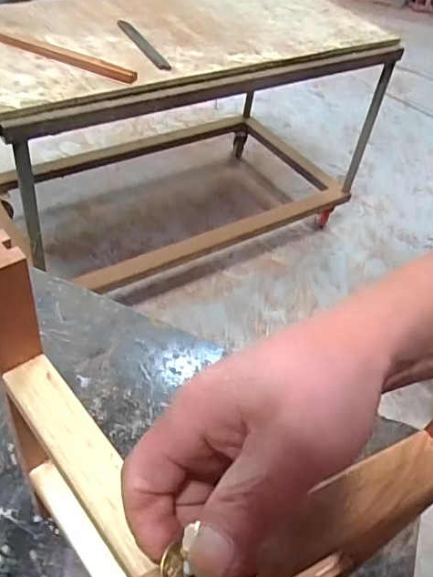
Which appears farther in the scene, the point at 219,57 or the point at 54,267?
the point at 54,267

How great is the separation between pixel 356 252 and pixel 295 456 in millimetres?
1729

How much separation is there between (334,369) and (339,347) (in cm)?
1.3

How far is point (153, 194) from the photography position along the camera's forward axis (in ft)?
6.35

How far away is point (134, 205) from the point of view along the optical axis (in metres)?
1.87

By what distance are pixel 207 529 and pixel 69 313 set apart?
1.710 ft

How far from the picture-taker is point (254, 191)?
2.03m

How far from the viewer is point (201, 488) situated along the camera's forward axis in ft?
0.76

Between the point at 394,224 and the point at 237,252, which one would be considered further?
the point at 394,224

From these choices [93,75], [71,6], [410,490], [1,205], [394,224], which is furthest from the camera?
[394,224]

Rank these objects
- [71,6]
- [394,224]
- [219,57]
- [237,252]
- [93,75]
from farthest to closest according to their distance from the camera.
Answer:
[394,224] → [237,252] → [71,6] → [219,57] → [93,75]

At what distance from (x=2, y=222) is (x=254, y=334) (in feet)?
2.84

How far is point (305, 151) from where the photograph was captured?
7.039 feet

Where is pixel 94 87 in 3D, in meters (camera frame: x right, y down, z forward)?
(-0.255, -0.418, 1.042)

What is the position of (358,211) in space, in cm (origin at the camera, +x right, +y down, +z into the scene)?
(55.0, -29.8, 199.7)

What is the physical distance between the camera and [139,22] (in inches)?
51.00

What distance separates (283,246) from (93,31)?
0.93 meters

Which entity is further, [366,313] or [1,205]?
[1,205]

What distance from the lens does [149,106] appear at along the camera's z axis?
1.10m

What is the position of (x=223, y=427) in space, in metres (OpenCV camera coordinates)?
(0.003, 0.054, 0.203)

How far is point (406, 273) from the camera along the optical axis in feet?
0.83

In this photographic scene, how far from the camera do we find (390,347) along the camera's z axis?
222 mm

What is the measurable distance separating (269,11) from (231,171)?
0.67 m
